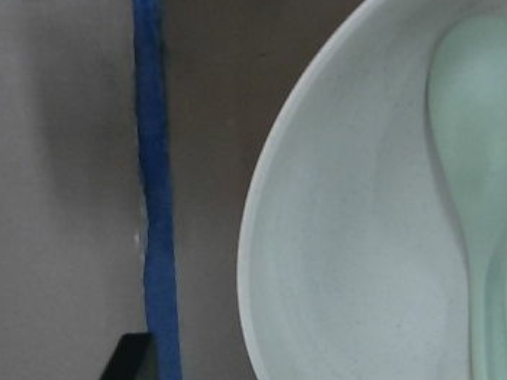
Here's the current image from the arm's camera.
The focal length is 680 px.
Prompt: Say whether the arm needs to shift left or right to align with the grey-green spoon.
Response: Right.

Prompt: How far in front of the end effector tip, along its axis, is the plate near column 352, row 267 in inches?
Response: 2.4 inches.

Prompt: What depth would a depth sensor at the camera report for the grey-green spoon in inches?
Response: 7.7 inches.

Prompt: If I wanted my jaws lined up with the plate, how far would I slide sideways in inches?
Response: Right by 0.3 inches.

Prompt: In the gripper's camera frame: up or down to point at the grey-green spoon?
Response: Up.

